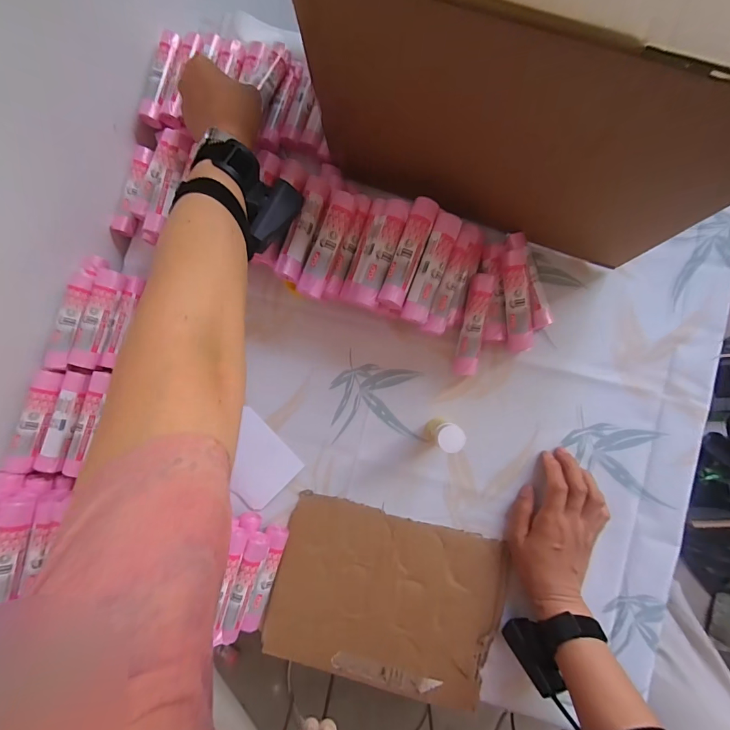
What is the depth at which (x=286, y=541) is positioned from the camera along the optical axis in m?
0.460

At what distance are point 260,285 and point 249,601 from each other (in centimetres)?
39.0

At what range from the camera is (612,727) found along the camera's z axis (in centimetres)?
32.4

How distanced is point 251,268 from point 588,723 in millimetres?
595

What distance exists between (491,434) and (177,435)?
386 mm

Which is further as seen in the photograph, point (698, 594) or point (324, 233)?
point (698, 594)

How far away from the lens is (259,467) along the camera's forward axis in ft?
1.579

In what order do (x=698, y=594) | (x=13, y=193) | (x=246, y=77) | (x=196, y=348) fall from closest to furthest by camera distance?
(x=196, y=348), (x=13, y=193), (x=246, y=77), (x=698, y=594)

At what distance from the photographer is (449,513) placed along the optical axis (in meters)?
0.468

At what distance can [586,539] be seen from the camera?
16.85 inches

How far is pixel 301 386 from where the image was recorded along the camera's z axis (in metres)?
0.493

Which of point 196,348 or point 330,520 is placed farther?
point 330,520

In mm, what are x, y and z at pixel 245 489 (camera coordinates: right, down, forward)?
(-154, 160, 478)

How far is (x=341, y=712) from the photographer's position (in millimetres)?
881

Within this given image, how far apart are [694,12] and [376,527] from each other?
1.699ft

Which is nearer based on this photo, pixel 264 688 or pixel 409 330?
pixel 409 330

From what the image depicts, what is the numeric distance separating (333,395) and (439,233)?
0.238 metres

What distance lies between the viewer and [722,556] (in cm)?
85.4

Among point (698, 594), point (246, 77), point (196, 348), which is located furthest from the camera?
point (698, 594)

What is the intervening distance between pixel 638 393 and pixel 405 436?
0.293 meters

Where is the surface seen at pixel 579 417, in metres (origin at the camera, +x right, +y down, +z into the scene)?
(0.268, 0.066, 0.465)

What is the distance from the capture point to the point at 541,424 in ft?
1.546

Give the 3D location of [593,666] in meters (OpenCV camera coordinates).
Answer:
(0.220, 0.290, 0.361)
